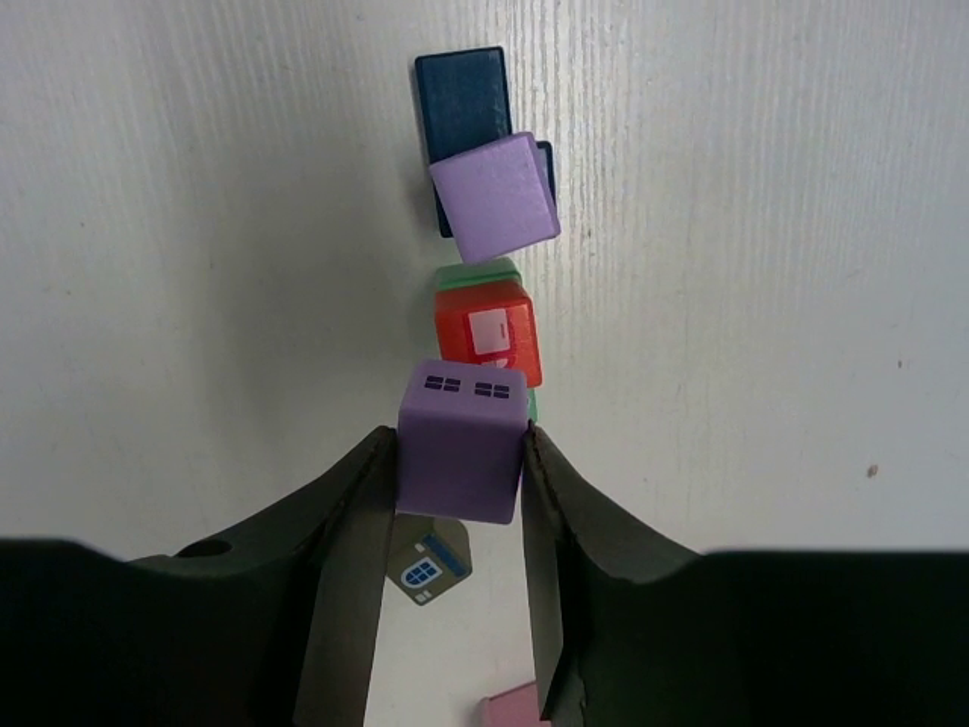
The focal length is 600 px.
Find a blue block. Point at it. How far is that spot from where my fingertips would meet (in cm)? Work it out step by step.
Where the fingertips would meet: pixel (459, 438), depth ~ 14.9 cm
Blue block: pixel (462, 87), depth ~ 19.6 cm
Forward = object depth - fingertip depth = 19.6 - 14.9 = 4.7 cm
Right of the fingertips ~ -0.1 cm
Down from the fingertips ~ -11.1 cm
Distance = sqrt(forward**2 + right**2 + down**2) = sqrt(4.7**2 + (-0.1)**2 + (-11.1)**2) = 12.1 cm
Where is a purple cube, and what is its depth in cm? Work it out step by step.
Position in the image: (462, 423)
Edges: (452, 516), (469, 364)
Size in pixels = sqrt((469 - 452)**2 + (516 - 364)**2) = 153 px
True size ~ 3.8 cm
Depth = focal length * true size / size in pixels = 600 * 3.8 / 153 = 14.9 cm
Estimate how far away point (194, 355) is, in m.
0.237
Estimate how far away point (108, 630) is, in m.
0.040
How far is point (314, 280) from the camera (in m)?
0.230
